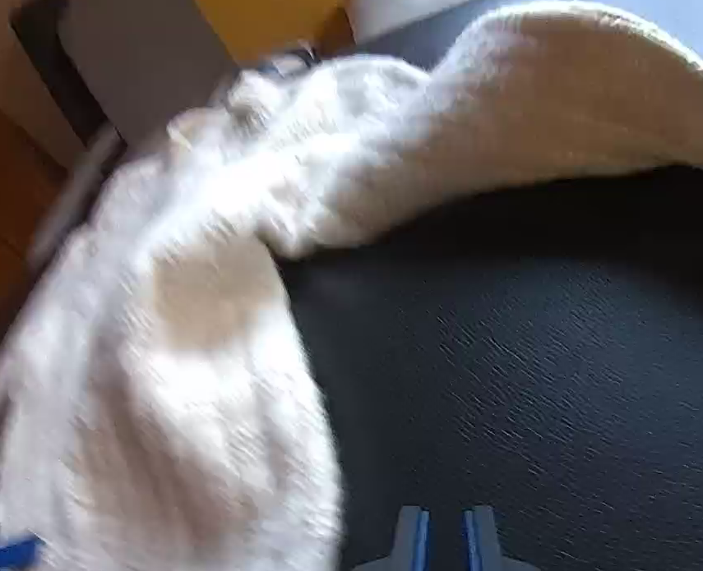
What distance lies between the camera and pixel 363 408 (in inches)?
7.09

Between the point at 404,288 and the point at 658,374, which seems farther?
the point at 404,288

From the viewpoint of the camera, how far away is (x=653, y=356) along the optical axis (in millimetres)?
142

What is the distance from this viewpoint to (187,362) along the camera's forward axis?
0.597 ft

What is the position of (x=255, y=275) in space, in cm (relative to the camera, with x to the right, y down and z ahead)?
(-4.0, -0.5, 20.9)

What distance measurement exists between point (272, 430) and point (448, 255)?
10.1 centimetres

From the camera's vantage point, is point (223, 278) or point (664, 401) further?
point (223, 278)

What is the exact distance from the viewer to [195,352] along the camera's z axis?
187 mm

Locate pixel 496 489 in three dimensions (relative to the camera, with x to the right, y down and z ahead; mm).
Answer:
(43, 61, 140)

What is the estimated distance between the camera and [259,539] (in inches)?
5.82

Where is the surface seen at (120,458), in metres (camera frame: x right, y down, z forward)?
(-0.096, 0.063, 0.181)

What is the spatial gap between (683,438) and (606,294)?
2.39 inches

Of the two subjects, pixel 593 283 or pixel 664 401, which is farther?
pixel 593 283

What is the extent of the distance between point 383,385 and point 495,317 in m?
0.048

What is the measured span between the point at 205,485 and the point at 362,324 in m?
0.089

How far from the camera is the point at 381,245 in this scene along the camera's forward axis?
0.234 m

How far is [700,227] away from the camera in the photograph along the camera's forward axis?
16.3 centimetres

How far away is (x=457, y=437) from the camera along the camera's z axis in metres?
0.157

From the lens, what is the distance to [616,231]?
0.591ft

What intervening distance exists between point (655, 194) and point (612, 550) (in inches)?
5.71

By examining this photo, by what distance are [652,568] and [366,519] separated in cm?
9.0
